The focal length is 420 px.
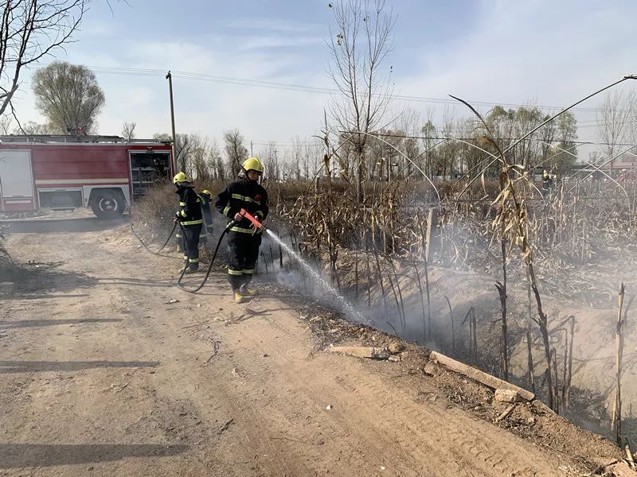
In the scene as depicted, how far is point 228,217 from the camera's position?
5.56 meters

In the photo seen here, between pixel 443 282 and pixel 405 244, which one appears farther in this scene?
pixel 405 244

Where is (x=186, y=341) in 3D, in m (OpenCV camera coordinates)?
(-1.38, 1.08, 4.39)

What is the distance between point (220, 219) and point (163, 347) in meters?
6.86

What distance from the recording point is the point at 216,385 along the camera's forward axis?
11.4 feet

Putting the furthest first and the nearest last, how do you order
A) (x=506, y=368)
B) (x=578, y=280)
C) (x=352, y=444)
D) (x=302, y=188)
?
1. (x=302, y=188)
2. (x=578, y=280)
3. (x=506, y=368)
4. (x=352, y=444)

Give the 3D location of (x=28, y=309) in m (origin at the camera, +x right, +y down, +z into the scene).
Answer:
(-3.75, 0.92, 5.40)

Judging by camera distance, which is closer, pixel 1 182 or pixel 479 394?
pixel 479 394

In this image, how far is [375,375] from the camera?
3.50m

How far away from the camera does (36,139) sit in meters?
15.6

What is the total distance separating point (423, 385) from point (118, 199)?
16139 mm

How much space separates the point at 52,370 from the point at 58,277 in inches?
161

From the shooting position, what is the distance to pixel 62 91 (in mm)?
40656

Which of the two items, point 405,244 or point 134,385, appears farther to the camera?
point 405,244

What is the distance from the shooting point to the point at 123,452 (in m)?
2.59

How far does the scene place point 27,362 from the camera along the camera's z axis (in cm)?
386

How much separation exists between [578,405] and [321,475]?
10.4 feet

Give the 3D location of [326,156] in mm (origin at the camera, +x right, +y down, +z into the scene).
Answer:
(115, -1136, 5762)

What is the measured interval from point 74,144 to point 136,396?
1552cm

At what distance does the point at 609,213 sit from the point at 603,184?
125 inches

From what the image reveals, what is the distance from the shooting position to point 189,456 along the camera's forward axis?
101 inches

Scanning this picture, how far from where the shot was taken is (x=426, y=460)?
2.52 meters

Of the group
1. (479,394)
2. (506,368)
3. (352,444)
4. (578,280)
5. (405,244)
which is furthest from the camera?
(405,244)
